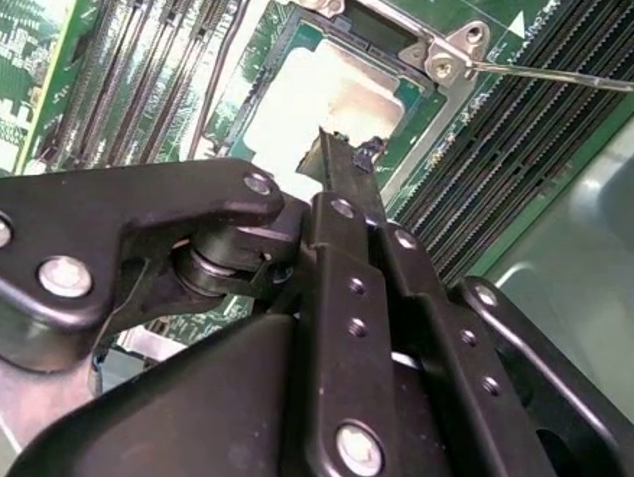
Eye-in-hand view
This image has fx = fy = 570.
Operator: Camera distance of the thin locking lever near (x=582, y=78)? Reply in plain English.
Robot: I'd say 13.3cm.
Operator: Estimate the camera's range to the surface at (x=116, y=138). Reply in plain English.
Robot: That's 19.0cm.
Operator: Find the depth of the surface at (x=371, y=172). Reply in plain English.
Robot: 15.3cm, roughly.
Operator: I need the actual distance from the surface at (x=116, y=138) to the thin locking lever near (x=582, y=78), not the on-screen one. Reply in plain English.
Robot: Around 14.2cm.
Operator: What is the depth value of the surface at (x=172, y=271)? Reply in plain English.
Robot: Its depth is about 11.0cm.
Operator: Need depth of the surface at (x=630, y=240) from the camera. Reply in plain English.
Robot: I'd say 18.2cm.
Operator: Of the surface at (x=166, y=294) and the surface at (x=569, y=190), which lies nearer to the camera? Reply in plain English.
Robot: Closer: the surface at (x=166, y=294)
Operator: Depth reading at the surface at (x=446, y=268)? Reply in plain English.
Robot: 22.7cm, roughly.
